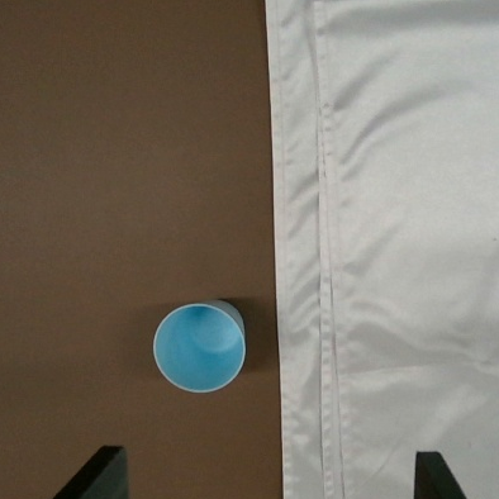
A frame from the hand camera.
**do i go right to grab the cup at (x=200, y=347)? Format: JSON**
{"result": false}

**What's the camera's distance to the cup at (x=200, y=347) in mm? Format: JSON**
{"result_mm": 490}

